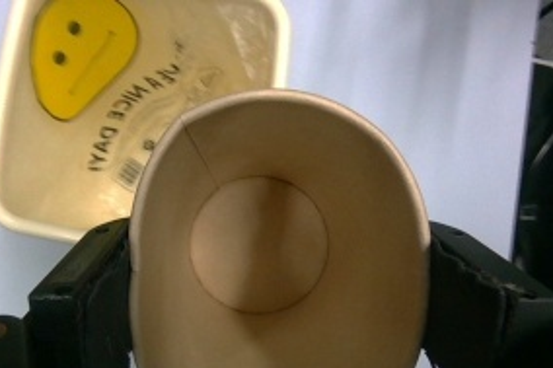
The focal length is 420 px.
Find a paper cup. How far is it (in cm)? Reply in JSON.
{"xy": [273, 283], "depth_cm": 16.1}
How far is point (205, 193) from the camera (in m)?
0.14
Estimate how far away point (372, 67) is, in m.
0.38
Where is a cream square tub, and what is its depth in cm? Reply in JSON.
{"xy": [115, 117], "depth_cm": 32.6}
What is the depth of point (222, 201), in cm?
15.6
